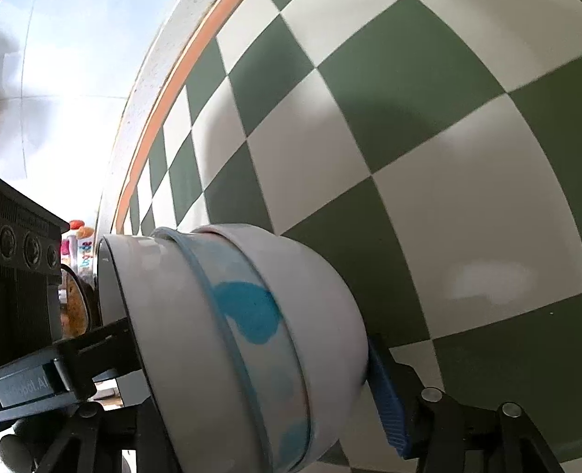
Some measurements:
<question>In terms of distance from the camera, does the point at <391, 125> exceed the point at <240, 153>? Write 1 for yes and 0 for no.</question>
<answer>0</answer>
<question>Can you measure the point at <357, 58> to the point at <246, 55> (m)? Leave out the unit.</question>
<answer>0.109</answer>
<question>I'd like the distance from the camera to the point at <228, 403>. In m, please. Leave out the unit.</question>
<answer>0.053</answer>
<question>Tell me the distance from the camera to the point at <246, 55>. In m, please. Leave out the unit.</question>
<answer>0.191</answer>
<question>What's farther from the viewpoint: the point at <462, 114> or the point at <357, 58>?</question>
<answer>point at <357, 58></answer>
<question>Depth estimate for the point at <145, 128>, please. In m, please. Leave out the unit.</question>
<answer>0.392</answer>
